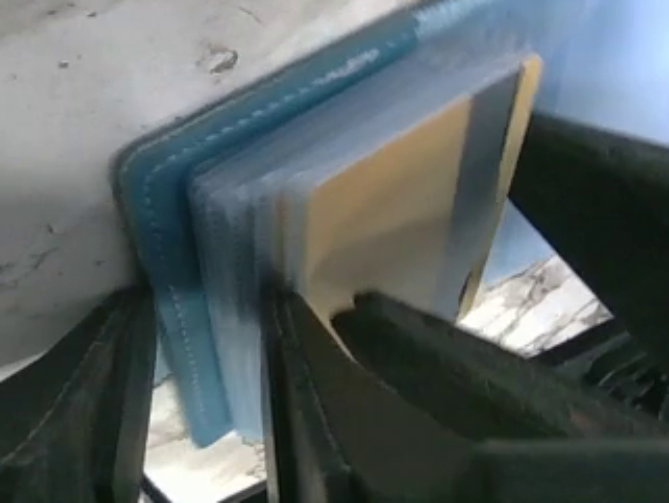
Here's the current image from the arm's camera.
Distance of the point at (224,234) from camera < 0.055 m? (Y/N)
N.
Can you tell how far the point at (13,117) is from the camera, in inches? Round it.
4 in.
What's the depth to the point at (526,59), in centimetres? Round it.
15 cm.
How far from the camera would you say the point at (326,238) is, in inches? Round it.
6 in.
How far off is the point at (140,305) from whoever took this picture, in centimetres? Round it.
13 cm.
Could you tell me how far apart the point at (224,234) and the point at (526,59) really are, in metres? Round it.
0.06 m.
